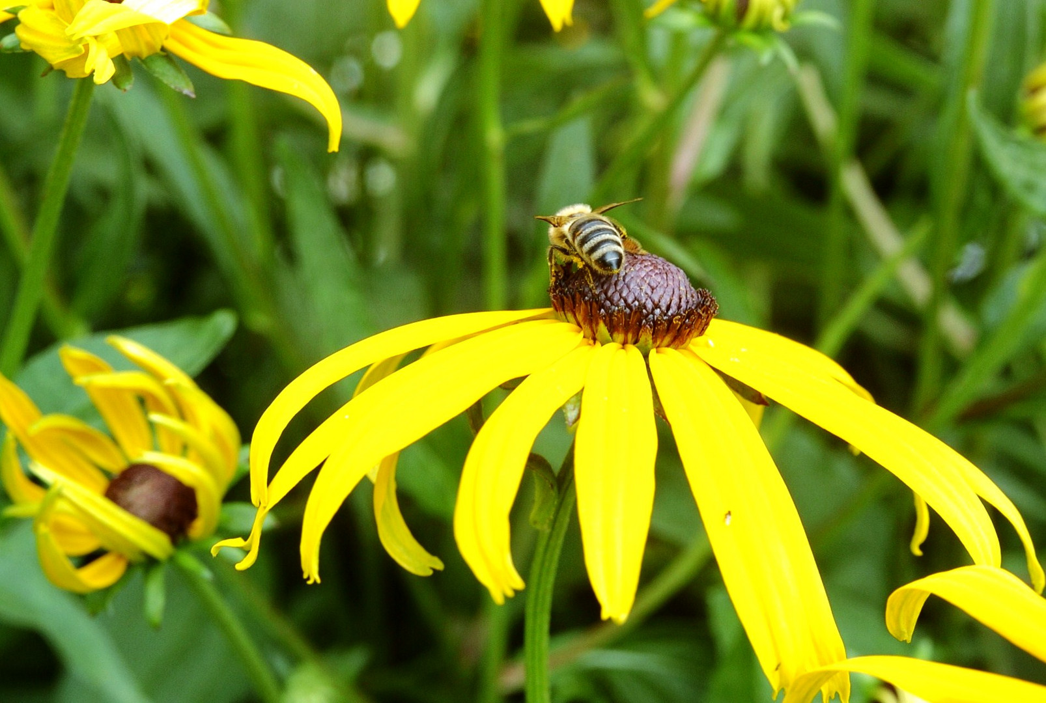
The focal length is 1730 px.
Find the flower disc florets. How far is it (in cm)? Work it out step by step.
Pixel: (634, 303)
Endpoints: (548, 293), (716, 312)
Span in pixels = sqrt((716 - 548)**2 + (312 - 293)**2) = 169 px
Actual span ~ 2.0 cm
Distance from the camera = focal length * actual span / span in pixels = 1730 * 2.0 / 169 = 20.5 cm
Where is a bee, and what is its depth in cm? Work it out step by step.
Pixel: (588, 239)
Endpoints: (537, 218), (641, 247)
Span in pixels = sqrt((641 - 537)**2 + (247 - 218)**2) = 108 px
Actual span ~ 1.4 cm
Distance from the camera = focal length * actual span / span in pixels = 1730 * 1.4 / 108 = 22.4 cm
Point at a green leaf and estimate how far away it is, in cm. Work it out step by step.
Pixel: (158, 337)
Endpoints: (22, 387), (236, 325)
Span in pixels = sqrt((236 - 22)**2 + (387 - 325)**2) = 223 px
Actual span ~ 3.3 cm
Distance from the camera = focal length * actual span / span in pixels = 1730 * 3.3 / 223 = 25.6 cm
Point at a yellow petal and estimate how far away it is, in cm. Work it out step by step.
Pixel: (350, 366)
Endpoints: (251, 442), (546, 310)
Span in pixels = sqrt((546 - 251)**2 + (442 - 310)**2) = 323 px
Actual span ~ 3.6 cm
Distance from the camera = focal length * actual span / span in pixels = 1730 * 3.6 / 323 = 19.3 cm
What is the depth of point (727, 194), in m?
0.360
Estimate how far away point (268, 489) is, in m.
0.183
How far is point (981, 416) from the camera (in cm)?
30.6
